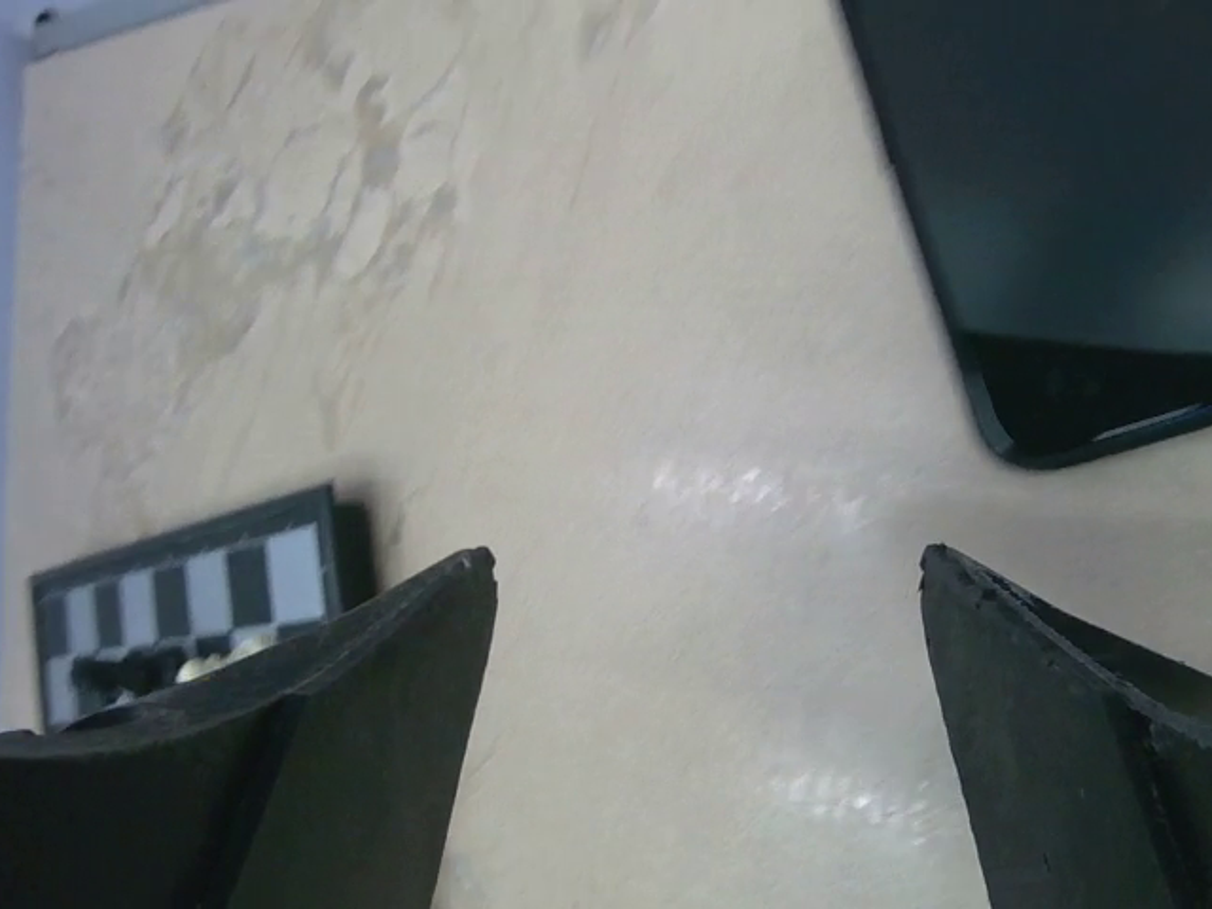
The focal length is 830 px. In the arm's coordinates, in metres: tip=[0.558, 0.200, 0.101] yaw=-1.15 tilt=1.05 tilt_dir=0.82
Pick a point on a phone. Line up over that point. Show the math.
Phone: at (1139, 283)
Where the gripper would land: (879, 593)
Offset right in the picture ≈ 0.067 m
Offset up in the picture ≈ 0.066 m
Picture right, in the arm's axes = (cos(yaw), sin(yaw)) = (cos(-1.15), sin(-1.15)) = (0.408, -0.913)
Picture up, in the arm's axes = (-sin(yaw), cos(yaw)) = (0.913, 0.408)
Move = offset right × picture right + offset up × picture up = 0.067 × (0.408, -0.913) + 0.066 × (0.913, 0.408) = (0.088, -0.034) m
Goal = tip + move = (0.558, 0.200) + (0.088, -0.034) = (0.646, 0.166) m
Length of the move = √(0.088² + (-0.034)²) = 0.094 m
Already lined up (within 0.02 m)? 0.094 ≥ 0.02, so no
